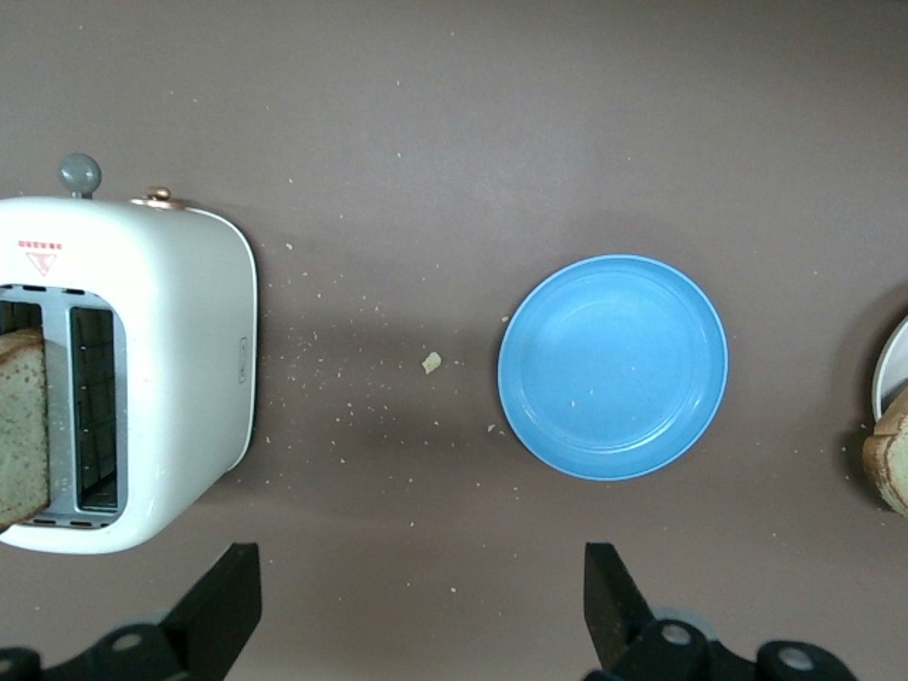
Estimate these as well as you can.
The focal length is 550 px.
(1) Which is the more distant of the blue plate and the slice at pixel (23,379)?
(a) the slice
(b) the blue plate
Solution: (b)
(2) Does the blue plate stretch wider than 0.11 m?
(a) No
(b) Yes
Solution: (b)
